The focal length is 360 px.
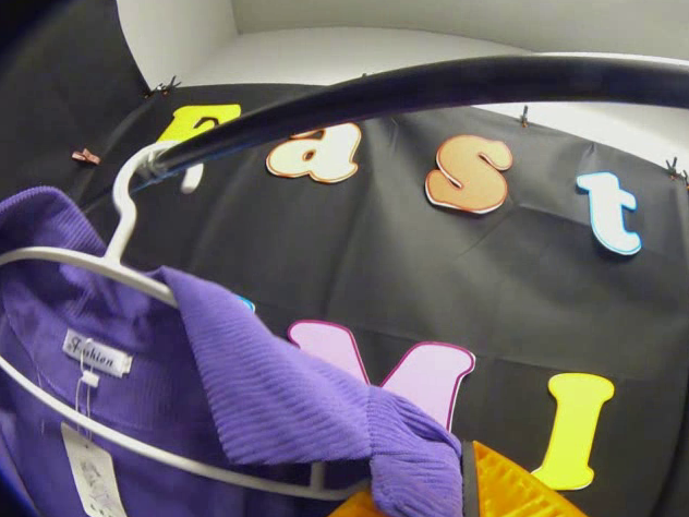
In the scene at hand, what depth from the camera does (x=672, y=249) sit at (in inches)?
24.12

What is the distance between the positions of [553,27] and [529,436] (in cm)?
198.9

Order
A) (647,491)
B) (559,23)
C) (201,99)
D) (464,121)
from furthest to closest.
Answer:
(559,23) → (201,99) → (464,121) → (647,491)

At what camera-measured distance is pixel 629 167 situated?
0.745 meters

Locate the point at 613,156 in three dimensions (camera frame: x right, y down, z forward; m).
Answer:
(0.752, -0.370, 0.765)

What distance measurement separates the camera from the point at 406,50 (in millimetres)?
1456

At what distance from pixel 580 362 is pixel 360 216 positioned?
568 mm

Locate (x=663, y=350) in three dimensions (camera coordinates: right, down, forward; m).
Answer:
(0.688, 0.231, 0.509)

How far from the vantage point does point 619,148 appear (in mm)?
798

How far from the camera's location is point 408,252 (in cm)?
68.8

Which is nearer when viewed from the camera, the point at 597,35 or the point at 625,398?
the point at 625,398

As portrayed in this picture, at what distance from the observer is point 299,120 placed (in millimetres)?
114

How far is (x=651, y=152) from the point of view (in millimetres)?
903

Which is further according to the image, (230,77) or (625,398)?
(230,77)

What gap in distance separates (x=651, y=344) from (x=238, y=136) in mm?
844

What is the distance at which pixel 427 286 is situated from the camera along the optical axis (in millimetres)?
653

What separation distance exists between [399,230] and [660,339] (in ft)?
2.168

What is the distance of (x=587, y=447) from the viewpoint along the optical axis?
17.88 inches

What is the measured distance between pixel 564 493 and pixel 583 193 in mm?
792

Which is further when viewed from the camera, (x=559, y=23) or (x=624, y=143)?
(x=559, y=23)

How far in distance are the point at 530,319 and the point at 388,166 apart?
49.7cm

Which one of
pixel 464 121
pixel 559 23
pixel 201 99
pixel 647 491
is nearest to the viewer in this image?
pixel 647 491

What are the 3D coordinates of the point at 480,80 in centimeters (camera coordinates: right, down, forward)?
(3.2, -5.5, 7.7)
